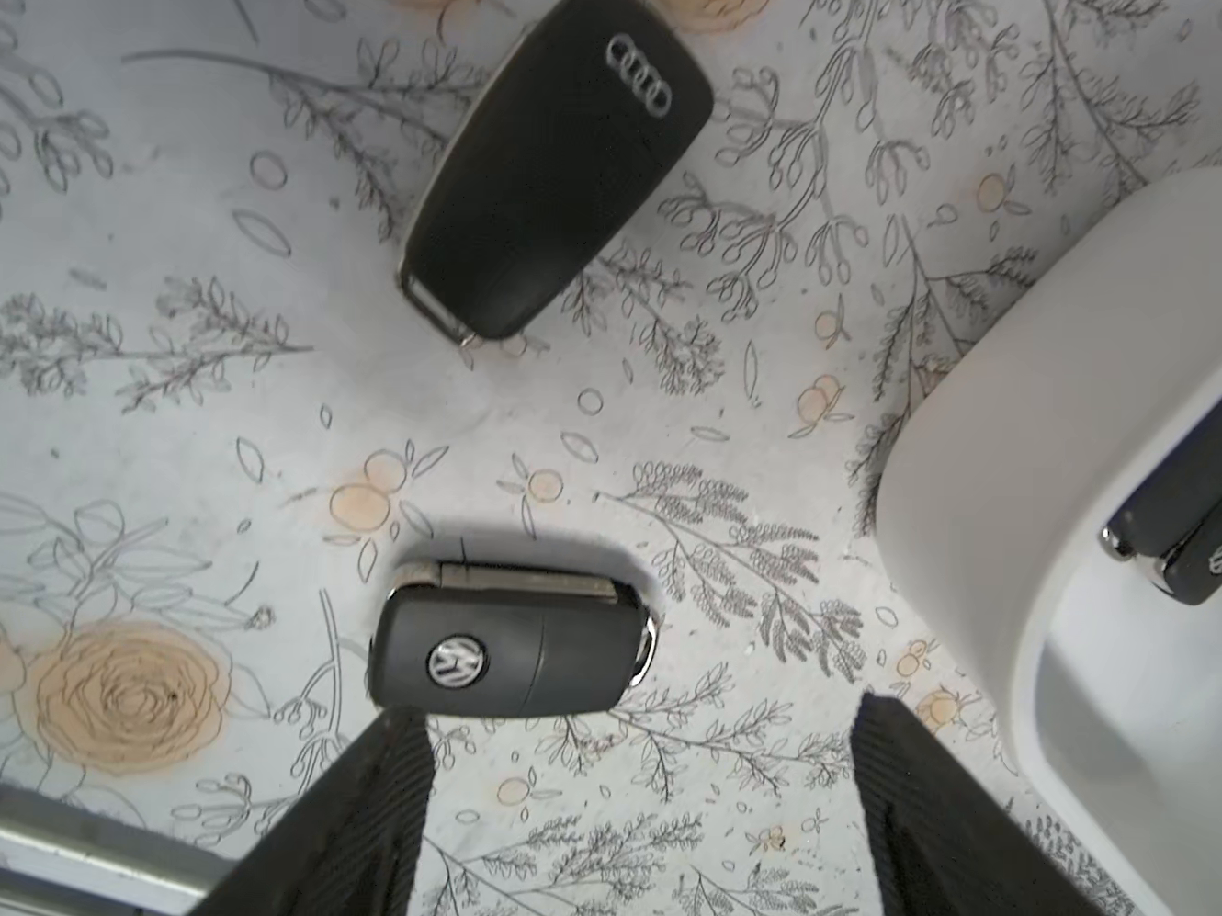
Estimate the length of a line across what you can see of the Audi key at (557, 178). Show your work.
Physical span ≈ 3.3 cm
Edges: (472, 110), (620, 229)
Span in pixels = √((620 − 472)² + (229 − 110)²) = 190 px
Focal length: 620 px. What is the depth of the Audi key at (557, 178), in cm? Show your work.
Distance = focal length × physical span / span in pixels = 620 × 3.3 / 190 = 10.8 cm
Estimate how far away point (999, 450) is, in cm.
13.5
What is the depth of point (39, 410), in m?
0.121
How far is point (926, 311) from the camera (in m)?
0.169
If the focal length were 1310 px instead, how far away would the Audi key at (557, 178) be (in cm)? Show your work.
Distance = focal length × physical span / span in pixels = 1310 × 3.3 / 190 = 22.8 cm
